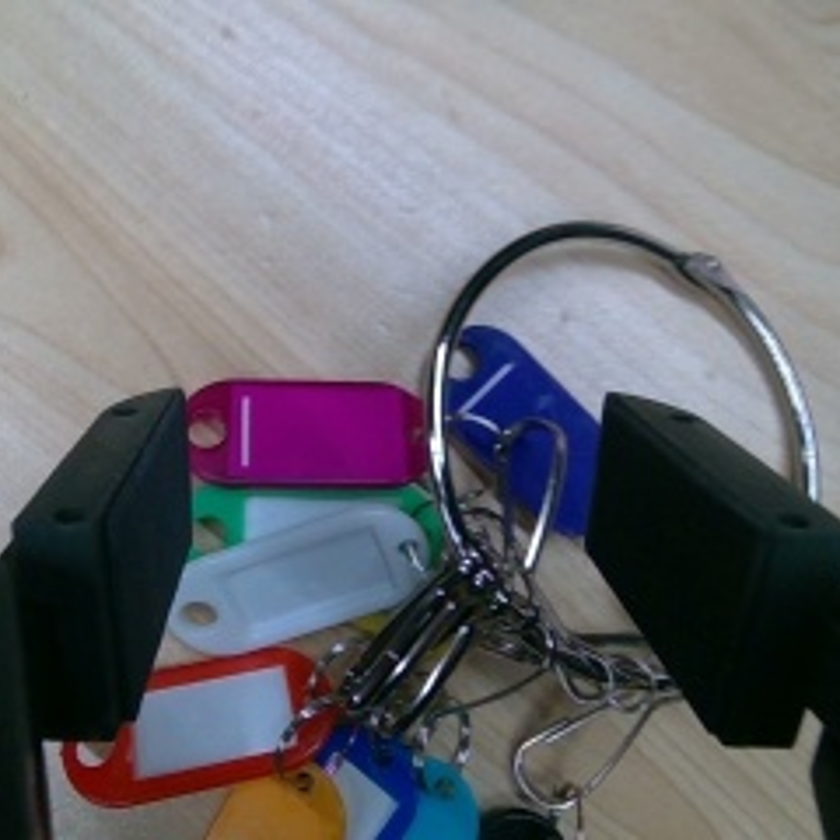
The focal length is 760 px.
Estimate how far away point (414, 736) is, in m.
0.138
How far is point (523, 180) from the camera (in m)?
0.155
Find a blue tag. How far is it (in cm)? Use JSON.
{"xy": [505, 393], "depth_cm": 14.4}
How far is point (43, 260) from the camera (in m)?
0.143
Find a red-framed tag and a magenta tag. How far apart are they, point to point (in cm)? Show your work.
Red-framed tag: at (201, 726), depth ≈ 13.3 cm
Magenta tag: at (313, 428), depth ≈ 13.9 cm
Offset across the image ≈ 5.6 cm
Depth offset = 13.9 - 13.3 = 0.6 cm
Straight-line distance = √(offset across the image² + depth offset²) = √(5.6² + 0.6²) = 5.6 cm
